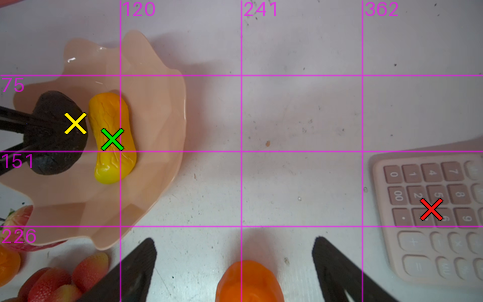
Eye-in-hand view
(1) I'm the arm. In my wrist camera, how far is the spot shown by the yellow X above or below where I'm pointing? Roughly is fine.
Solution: 20 millimetres up
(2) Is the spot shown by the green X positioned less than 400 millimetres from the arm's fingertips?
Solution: Yes
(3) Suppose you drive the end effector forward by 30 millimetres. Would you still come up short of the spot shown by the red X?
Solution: Yes
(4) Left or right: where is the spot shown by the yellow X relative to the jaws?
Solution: Left
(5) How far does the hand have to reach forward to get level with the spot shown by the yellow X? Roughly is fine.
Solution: 144 millimetres
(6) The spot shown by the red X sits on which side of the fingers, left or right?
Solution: Right
